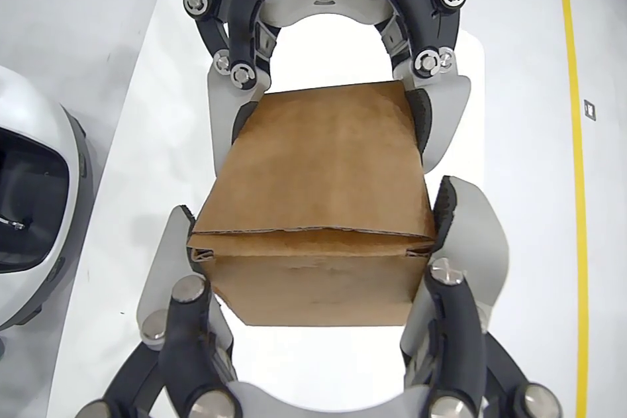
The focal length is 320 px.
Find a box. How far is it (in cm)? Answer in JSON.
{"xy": [314, 226], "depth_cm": 9.9}
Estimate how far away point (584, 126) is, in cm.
190.1
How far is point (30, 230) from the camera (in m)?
0.681
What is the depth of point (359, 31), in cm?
53.9
